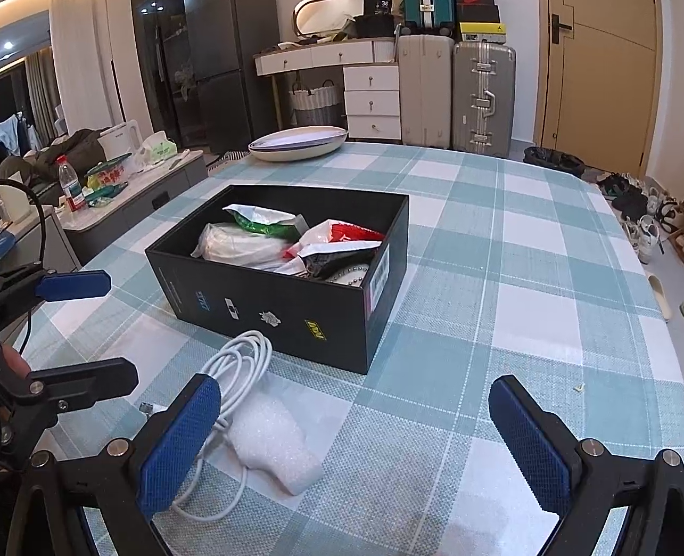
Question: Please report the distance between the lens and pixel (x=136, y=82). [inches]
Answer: 88.8 inches

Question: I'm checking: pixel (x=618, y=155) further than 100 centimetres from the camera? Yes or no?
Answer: Yes

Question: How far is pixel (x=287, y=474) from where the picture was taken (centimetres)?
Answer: 13.8 centimetres

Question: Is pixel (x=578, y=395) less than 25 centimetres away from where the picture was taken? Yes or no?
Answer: Yes

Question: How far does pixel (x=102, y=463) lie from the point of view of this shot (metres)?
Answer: 0.055 metres

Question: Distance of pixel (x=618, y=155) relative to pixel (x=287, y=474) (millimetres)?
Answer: 2611 millimetres

